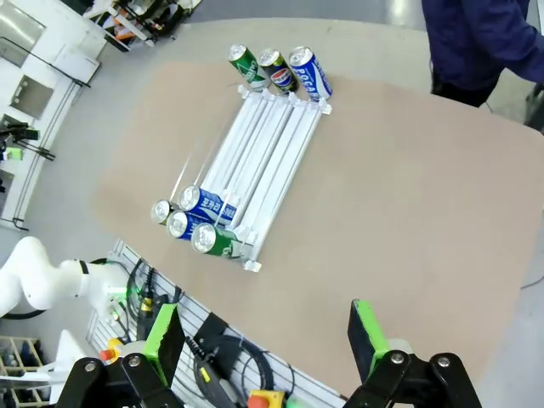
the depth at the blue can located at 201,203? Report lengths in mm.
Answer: 548 mm, roughly.
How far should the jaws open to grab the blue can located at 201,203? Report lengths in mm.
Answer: Looks like 50 mm.
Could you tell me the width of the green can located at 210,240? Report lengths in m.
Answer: 0.047 m or so.
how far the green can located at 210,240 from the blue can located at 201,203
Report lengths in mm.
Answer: Roughly 80 mm in a straight line.
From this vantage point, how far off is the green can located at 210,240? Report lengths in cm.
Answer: 50.5 cm from the camera.
